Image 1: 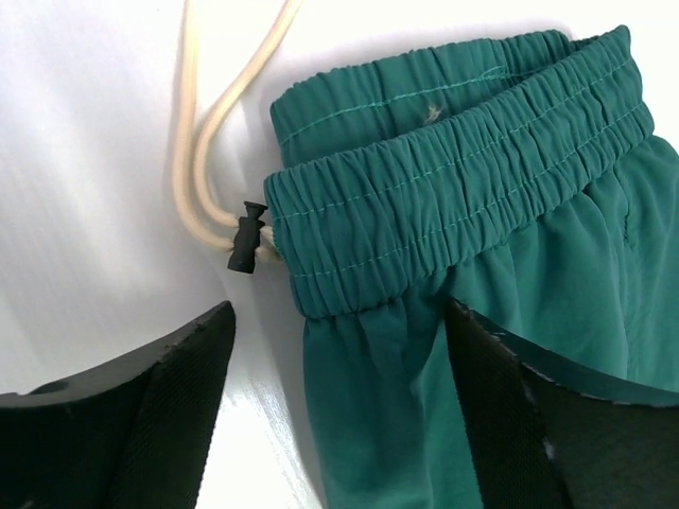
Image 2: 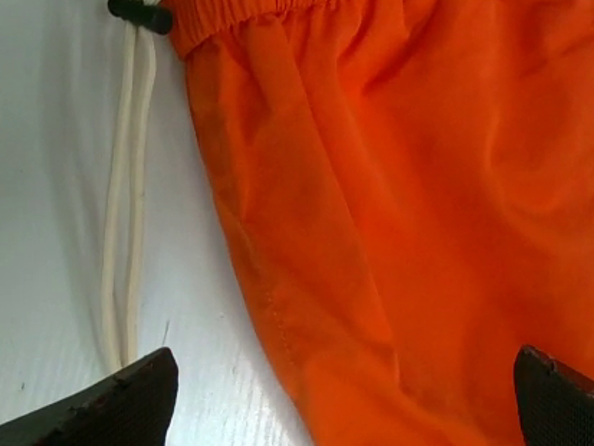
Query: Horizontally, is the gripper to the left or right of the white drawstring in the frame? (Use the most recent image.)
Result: Right.
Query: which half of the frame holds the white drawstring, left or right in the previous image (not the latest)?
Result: Left.
